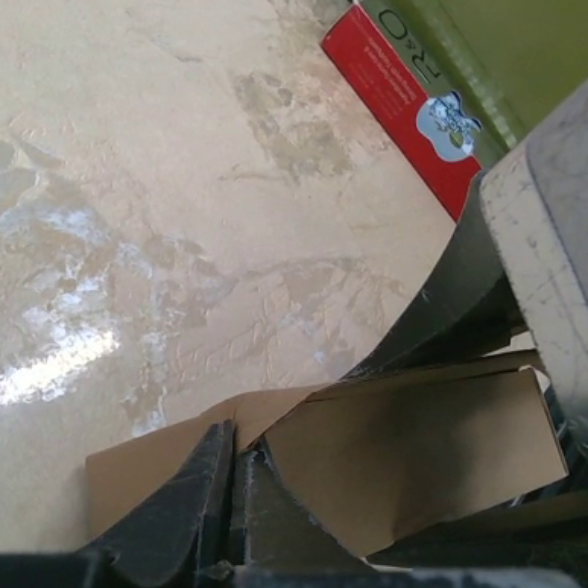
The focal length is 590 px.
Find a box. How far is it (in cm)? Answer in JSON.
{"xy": [373, 47], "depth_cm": 41.1}
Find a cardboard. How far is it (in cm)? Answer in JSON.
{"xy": [392, 455], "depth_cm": 18.7}
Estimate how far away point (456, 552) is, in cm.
15.6
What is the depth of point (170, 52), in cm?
34.3
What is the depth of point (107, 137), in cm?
29.7
